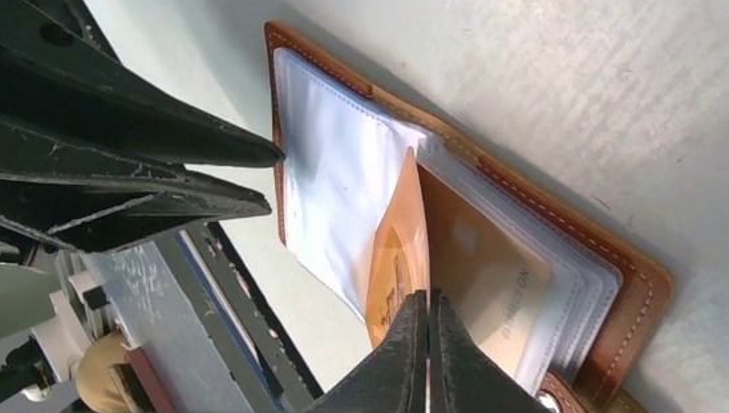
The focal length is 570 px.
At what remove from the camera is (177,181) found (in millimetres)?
203

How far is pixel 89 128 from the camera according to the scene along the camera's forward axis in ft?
0.703

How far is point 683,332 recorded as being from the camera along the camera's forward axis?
0.120 meters

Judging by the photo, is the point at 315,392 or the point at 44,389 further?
the point at 44,389

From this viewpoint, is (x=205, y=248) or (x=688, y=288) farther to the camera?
(x=205, y=248)

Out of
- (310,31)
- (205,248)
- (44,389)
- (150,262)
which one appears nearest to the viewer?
(310,31)

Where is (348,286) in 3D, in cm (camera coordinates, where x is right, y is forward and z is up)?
(-0.6, 22.5, -3.1)

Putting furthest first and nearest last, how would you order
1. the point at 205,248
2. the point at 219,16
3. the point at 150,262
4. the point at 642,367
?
the point at 150,262, the point at 205,248, the point at 219,16, the point at 642,367

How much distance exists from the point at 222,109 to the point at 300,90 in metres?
0.092

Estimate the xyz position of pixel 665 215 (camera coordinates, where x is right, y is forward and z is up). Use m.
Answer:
(0.064, 0.114, -0.002)

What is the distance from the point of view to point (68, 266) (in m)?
0.933

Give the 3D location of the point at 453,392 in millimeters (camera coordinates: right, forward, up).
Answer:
(13, 82, -27)

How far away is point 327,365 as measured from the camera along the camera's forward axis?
11.66 inches

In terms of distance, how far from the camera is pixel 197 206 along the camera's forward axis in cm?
22.0

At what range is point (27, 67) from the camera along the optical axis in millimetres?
194

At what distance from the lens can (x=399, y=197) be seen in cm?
16.4

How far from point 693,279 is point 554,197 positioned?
3.7 cm

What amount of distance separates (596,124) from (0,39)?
177mm

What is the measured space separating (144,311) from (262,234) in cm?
39.2

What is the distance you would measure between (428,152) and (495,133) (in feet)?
0.069

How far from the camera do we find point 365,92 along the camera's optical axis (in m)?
0.179

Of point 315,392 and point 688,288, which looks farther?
point 315,392

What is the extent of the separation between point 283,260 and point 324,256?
0.214 feet
